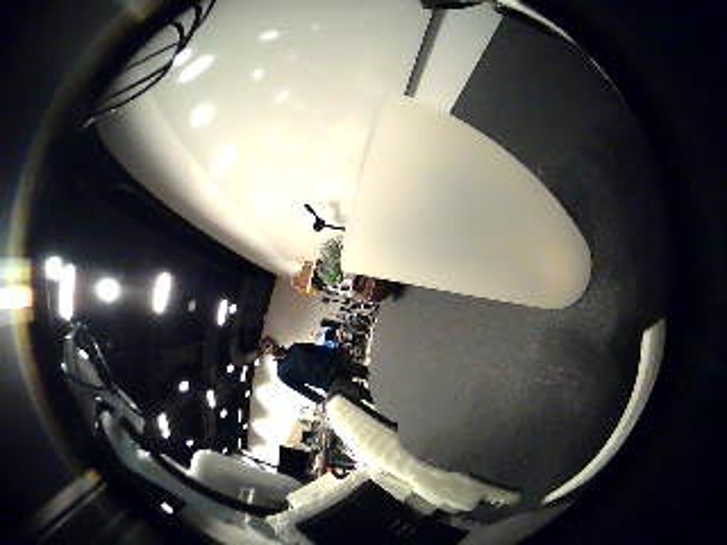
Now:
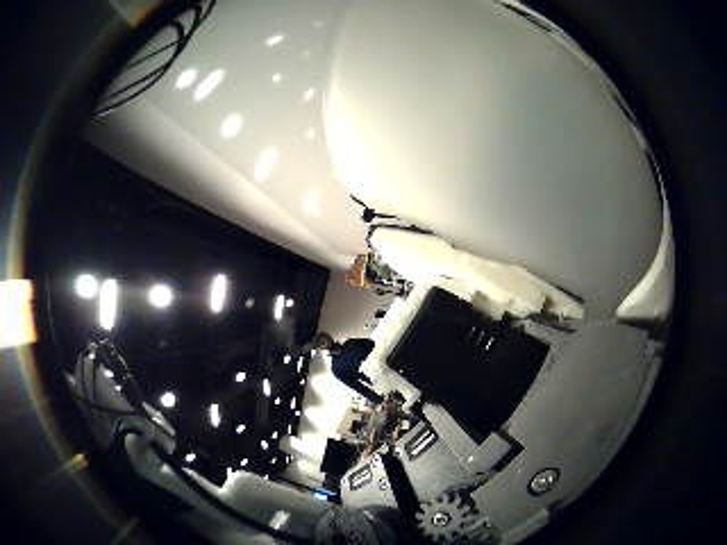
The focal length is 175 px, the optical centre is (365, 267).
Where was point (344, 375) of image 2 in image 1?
[292, 381]
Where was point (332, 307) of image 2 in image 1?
[277, 315]
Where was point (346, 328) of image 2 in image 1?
[290, 336]
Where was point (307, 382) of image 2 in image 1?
[252, 394]
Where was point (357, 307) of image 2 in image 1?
[303, 316]
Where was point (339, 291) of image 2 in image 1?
[284, 299]
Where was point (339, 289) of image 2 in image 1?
[284, 296]
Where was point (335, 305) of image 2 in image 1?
[280, 312]
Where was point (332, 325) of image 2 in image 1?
[277, 334]
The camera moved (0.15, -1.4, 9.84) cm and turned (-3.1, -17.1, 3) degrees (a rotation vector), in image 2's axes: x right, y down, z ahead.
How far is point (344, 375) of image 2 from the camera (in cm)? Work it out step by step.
In image 1: (292, 381)
Lens distortion: too large to triangulate
Estimated depth ≈ 162.5 cm
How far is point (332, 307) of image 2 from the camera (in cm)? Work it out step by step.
In image 1: (277, 315)
Lens distortion: small
With the camera's turn undone = (277, 315) rotated by (3.1, 17.1, -3) degrees = (338, 304)
Disparity in x = 338 − 332 = 6 px, too small to triangulate
Estimated depth ≈ 543.5 cm
